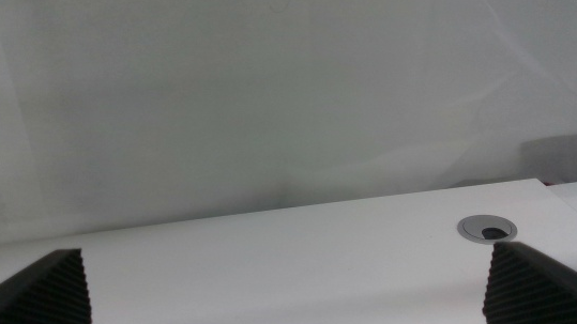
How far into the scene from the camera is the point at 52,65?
1.705 ft

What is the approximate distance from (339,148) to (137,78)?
0.258 meters

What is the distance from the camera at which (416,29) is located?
22.49 inches

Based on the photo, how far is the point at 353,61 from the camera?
571mm

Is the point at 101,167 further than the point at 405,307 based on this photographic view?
Yes

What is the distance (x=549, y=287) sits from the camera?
98 millimetres

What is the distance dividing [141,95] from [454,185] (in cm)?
42.0

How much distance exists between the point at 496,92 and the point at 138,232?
480mm

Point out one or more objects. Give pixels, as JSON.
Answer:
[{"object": "round cable grommet", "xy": [485, 230]}]

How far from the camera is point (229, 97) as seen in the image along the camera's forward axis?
0.563 meters

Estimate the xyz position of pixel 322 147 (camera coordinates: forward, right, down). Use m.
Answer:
(0.608, 0.043, -0.019)

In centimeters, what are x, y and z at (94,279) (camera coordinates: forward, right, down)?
(50.4, -20.4, 12.4)

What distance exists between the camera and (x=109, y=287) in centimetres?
48.8

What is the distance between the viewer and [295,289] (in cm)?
45.9

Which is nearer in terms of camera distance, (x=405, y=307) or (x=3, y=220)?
(x=405, y=307)

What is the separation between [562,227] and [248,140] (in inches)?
13.88

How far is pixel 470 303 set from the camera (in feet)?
1.381

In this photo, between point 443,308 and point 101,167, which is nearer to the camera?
point 443,308
